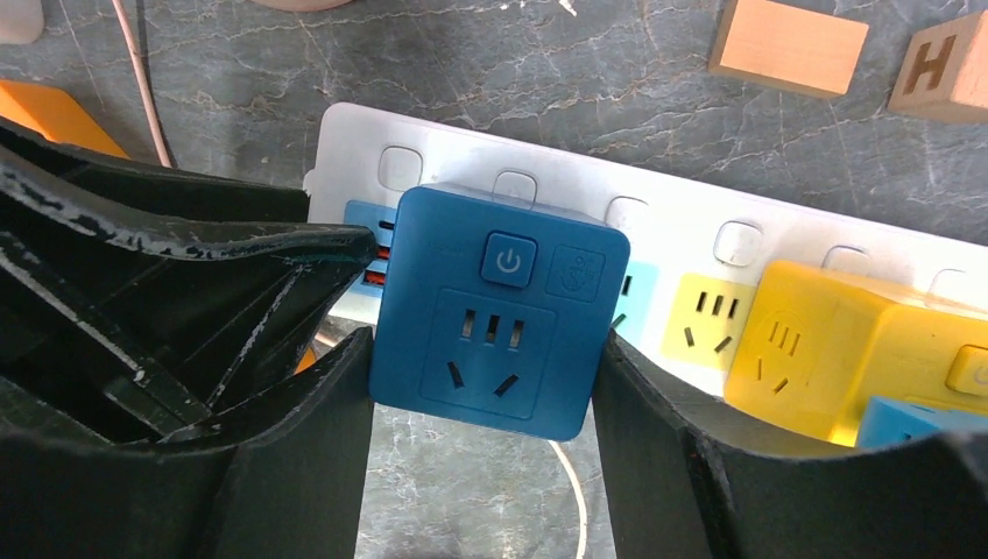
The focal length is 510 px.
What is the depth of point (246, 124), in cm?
20.6
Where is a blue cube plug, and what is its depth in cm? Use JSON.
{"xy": [501, 309], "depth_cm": 12.7}
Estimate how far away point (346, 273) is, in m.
0.172
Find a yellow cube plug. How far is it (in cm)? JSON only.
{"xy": [816, 349], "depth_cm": 14.9}
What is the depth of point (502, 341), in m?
0.129
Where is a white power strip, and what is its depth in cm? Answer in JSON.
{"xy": [687, 221], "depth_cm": 18.2}
